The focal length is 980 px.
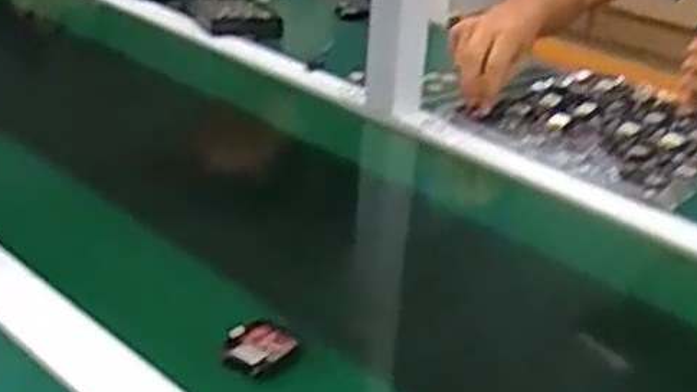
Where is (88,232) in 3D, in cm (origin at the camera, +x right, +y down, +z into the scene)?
(-23.0, 3.3, 90.0)

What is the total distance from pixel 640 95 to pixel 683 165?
19.6cm

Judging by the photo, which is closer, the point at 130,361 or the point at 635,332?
the point at 130,361

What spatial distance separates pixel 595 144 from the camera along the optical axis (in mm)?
919

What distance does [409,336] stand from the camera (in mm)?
1114

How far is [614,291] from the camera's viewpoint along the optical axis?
110.7 cm

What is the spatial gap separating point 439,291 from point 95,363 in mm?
569

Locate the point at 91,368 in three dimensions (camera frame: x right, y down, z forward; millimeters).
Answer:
(-144, 97, 566)

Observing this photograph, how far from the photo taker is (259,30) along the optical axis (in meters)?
1.211

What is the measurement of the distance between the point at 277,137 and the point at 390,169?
989mm

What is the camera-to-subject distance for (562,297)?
1.107 metres

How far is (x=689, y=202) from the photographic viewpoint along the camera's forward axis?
0.802 m

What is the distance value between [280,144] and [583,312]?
37.02 inches

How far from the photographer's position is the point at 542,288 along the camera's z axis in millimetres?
1100

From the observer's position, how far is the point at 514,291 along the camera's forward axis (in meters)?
1.100

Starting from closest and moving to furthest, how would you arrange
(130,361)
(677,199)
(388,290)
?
(130,361), (677,199), (388,290)

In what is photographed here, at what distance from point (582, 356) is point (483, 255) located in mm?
205

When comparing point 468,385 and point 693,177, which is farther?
point 468,385

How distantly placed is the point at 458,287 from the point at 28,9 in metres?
0.996

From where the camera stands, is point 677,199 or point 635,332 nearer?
point 677,199

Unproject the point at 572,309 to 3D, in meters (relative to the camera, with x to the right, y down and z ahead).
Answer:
(0.259, 0.131, 1.119)

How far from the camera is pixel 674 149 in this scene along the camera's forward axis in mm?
917

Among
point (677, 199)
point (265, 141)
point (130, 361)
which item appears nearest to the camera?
point (130, 361)
